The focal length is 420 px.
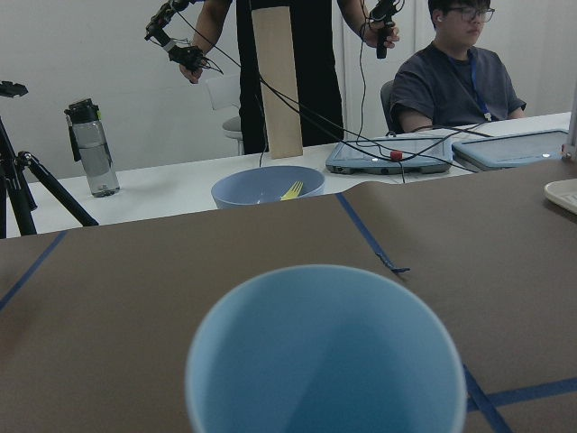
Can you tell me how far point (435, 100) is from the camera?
1519 mm

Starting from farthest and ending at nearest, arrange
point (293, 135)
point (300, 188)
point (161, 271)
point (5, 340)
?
point (293, 135) > point (300, 188) > point (161, 271) > point (5, 340)

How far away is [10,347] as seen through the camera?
0.368 meters

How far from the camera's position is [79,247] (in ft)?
1.782

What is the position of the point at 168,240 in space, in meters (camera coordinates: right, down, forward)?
(-0.155, 0.027, 0.537)

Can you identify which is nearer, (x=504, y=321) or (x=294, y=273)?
(x=294, y=273)

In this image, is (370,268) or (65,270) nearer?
(370,268)

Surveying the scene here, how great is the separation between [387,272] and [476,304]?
0.288 feet

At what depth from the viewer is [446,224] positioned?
0.503 metres

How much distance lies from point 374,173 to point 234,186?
14.76 inches

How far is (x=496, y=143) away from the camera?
1.019m

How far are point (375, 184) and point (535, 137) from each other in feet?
2.083

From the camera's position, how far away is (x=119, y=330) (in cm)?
37.7

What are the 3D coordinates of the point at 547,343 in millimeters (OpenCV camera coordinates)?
(193, 93, 311)

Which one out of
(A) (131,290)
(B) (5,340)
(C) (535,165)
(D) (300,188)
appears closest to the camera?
(B) (5,340)

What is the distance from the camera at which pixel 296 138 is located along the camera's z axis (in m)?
1.178

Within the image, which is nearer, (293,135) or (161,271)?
(161,271)

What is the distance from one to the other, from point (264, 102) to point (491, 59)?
3.104ft

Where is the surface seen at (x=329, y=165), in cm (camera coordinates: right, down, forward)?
(9.9, -13.1, 102.6)

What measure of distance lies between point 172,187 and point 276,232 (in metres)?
0.606

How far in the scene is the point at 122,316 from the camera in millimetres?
396

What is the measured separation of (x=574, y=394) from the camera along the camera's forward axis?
0.268 m

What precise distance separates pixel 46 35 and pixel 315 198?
216.3cm
